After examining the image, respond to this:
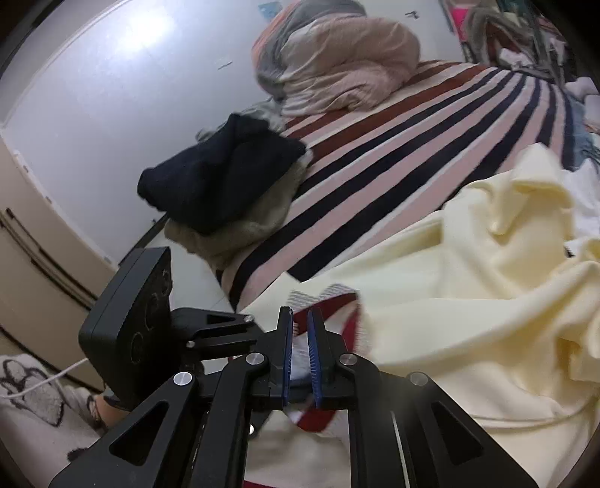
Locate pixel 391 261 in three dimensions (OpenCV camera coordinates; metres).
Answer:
(0.091, 0.005, 0.205)

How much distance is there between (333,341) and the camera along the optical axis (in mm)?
93

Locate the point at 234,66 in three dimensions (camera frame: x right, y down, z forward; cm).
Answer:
(-60.9, -191.7, 170.6)

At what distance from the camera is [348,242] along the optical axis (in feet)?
0.829

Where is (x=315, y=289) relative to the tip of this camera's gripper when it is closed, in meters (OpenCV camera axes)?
(0.018, -0.005, 0.084)

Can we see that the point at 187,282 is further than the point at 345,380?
Yes

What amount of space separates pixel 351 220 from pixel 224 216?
154 mm

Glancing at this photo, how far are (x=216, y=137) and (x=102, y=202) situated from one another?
7.225ft

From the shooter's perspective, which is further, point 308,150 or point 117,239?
point 117,239

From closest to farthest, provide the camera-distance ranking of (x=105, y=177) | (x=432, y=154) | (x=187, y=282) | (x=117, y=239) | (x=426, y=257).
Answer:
(x=426, y=257)
(x=432, y=154)
(x=187, y=282)
(x=105, y=177)
(x=117, y=239)

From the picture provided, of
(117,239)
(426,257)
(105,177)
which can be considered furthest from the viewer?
(117,239)

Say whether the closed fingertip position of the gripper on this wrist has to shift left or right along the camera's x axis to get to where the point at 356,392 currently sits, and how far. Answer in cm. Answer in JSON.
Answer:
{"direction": "right", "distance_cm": 1.8}

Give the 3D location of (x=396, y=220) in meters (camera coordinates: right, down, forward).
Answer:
(0.115, -0.039, 0.240)

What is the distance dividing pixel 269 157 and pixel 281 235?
0.404ft

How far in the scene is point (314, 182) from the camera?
35.9 cm

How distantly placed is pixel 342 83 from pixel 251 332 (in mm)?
668

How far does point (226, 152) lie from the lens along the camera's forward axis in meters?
0.295

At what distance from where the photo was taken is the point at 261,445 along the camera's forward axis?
15.3 cm

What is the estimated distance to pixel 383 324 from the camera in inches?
5.79

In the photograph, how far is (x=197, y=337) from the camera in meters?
0.158

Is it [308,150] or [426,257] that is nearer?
[426,257]

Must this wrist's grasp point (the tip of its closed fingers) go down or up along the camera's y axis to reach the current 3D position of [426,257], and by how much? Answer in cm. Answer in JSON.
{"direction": "up", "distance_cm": 3.5}

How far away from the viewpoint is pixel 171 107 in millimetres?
1621

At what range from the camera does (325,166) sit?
382 mm

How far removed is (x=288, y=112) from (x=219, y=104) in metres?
1.695

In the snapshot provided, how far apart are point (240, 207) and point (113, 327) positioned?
22.4cm

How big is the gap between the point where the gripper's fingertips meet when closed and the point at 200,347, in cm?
7.8
